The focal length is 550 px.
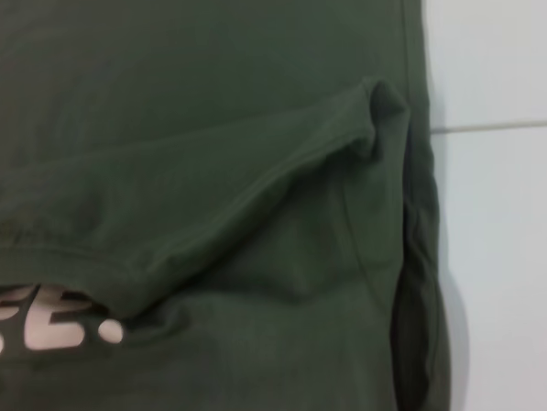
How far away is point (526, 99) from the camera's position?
1.034ft

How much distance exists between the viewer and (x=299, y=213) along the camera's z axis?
31.1cm

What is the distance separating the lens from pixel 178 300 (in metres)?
0.306

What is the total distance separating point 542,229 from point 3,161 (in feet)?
1.154

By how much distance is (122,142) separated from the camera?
1.254 ft

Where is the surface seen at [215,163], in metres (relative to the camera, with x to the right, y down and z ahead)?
(-0.036, -0.026, 0.349)

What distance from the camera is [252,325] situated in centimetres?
28.4

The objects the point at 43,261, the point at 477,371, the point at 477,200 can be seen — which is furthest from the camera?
the point at 43,261

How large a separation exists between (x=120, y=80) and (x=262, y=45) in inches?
4.32

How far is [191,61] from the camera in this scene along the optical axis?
1.343ft

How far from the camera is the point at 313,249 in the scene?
0.982 ft

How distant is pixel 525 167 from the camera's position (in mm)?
295

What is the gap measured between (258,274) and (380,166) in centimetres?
9.1

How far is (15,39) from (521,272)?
435 mm

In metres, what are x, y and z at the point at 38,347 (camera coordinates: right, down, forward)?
(-0.131, 0.079, 0.312)

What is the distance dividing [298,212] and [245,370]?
0.297 feet

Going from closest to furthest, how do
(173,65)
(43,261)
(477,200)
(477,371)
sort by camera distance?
(477,371) < (477,200) < (43,261) < (173,65)

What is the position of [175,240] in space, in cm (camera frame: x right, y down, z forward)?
(-5.7, 2.1, 32.4)

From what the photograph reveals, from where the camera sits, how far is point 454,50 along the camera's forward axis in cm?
34.7

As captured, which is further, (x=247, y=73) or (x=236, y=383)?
(x=247, y=73)

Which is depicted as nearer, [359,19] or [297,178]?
[297,178]

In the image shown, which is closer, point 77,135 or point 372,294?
point 372,294

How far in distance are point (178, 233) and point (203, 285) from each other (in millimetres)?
39
